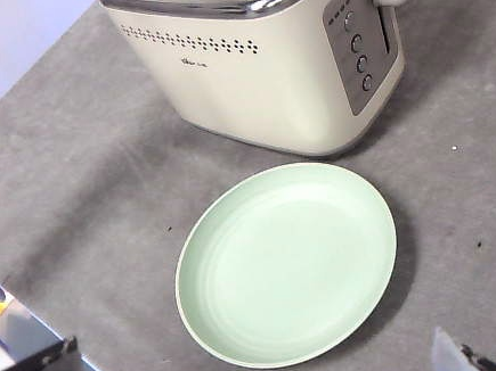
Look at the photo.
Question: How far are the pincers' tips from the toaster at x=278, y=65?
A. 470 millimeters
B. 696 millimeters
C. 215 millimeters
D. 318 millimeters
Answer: D

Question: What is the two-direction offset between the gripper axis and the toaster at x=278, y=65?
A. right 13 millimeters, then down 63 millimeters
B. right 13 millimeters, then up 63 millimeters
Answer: B

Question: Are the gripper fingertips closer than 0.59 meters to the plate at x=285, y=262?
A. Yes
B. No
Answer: A

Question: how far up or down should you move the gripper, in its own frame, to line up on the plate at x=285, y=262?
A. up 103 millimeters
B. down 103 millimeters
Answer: B

